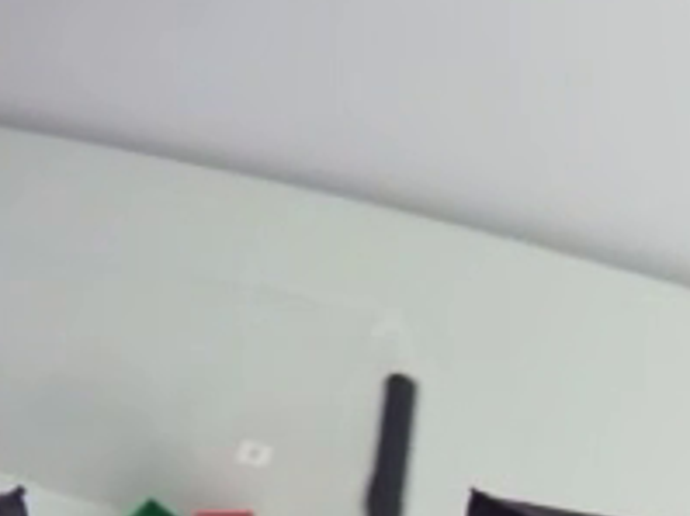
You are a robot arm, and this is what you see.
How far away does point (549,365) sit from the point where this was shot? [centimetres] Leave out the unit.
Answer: 55.3
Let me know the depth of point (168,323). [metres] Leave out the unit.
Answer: 0.312
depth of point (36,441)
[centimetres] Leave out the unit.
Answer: 37.6
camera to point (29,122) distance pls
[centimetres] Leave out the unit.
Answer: 67.9
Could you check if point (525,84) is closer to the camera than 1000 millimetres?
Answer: yes
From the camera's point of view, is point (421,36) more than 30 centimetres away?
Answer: yes
